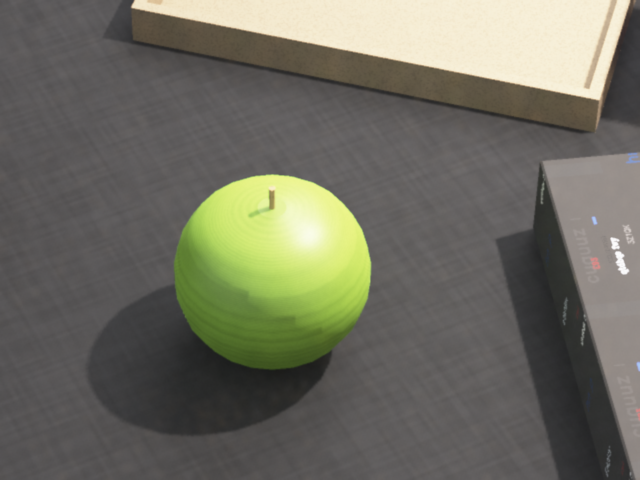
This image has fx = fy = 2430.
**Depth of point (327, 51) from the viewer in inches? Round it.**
41

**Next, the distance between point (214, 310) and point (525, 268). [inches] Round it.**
6

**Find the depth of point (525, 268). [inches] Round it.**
39

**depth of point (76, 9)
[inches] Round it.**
43

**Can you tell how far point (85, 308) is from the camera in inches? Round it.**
38

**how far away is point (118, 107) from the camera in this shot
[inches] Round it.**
41

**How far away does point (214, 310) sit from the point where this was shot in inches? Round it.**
36

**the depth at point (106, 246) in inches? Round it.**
39

